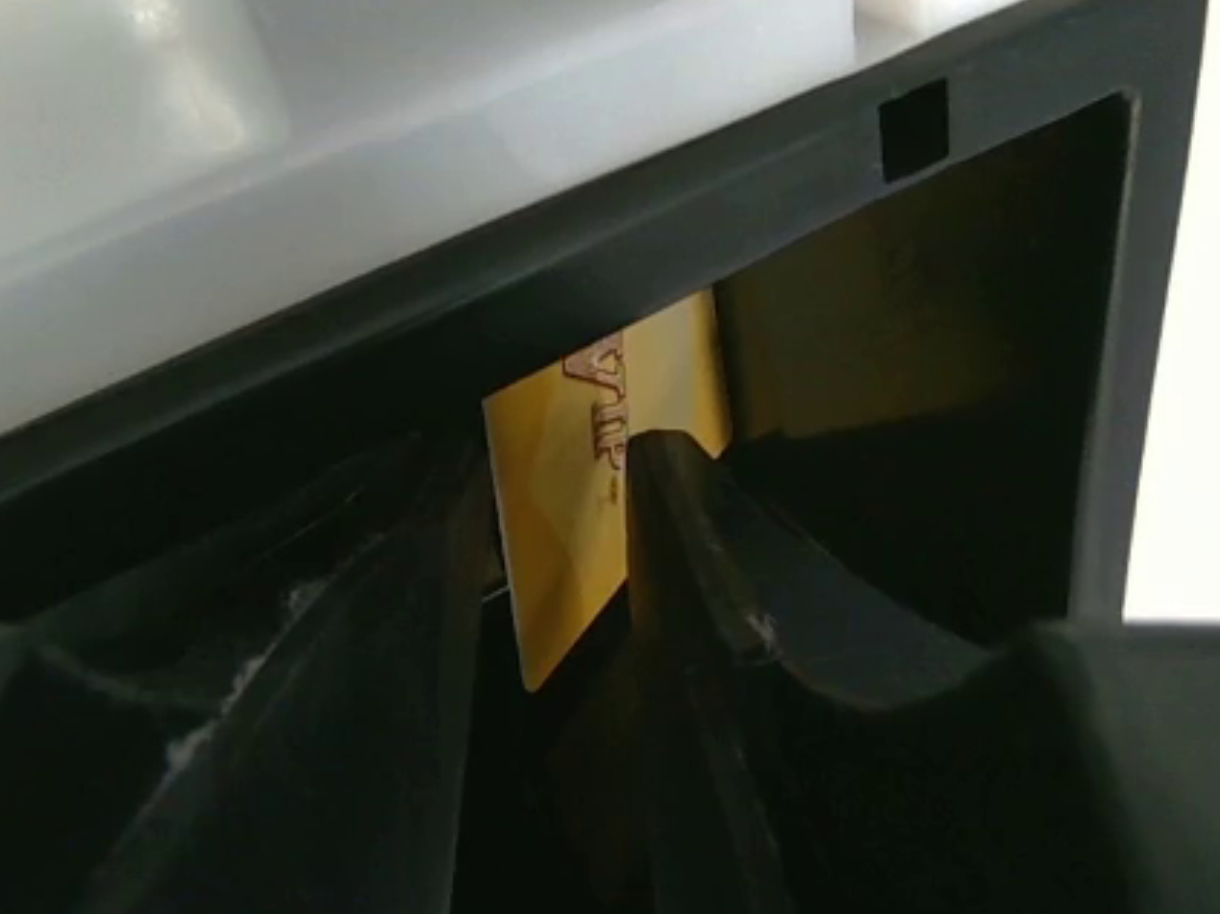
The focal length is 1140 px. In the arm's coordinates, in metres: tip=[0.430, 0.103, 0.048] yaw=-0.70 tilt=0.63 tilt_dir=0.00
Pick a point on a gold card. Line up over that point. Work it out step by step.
Gold card: at (670, 393)
Going straight down, the gripper lands at: (468, 347)
Error right in the picture ≈ 0.033 m
Error up in the picture ≈ -0.015 m
Picture right, in the arm's axes = (cos(yaw), sin(yaw)) = (cos(-0.70), sin(-0.70)) = (0.765, -0.644)
Picture up, in the arm's axes = (-sin(yaw), cos(yaw)) = (0.644, 0.765)
Move = error right × picture right + error up × picture up = 0.033 × (0.765, -0.644) + (-0.015) × (0.644, 0.765) = (0.016, -0.033) m
Goal = tip + move = (0.430, 0.103) + (0.016, -0.033) = (0.446, 0.070) m
Distance to move = √(0.016² + (-0.033)²) = 0.037 m
Already lined up (within 0.02 m)? 0.037 ≥ 0.02, so no
